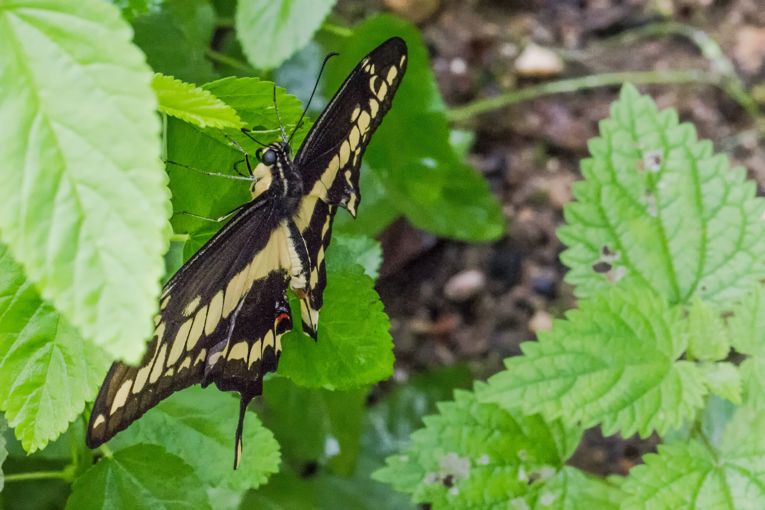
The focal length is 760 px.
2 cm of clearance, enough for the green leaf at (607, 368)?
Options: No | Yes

No

